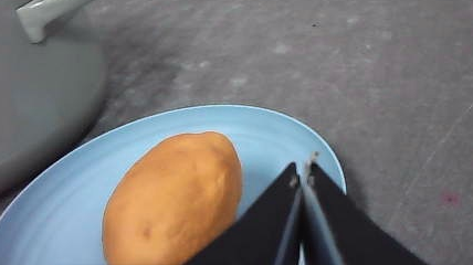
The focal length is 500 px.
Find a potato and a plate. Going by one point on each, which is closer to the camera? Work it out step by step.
Potato: pixel (175, 197), depth ≈ 24.1 cm
Plate: pixel (52, 214), depth ≈ 30.6 cm
Depths: 24.1 < 30.6
Closer: potato
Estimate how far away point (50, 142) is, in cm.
34.2
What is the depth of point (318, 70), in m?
0.441
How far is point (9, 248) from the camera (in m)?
0.280
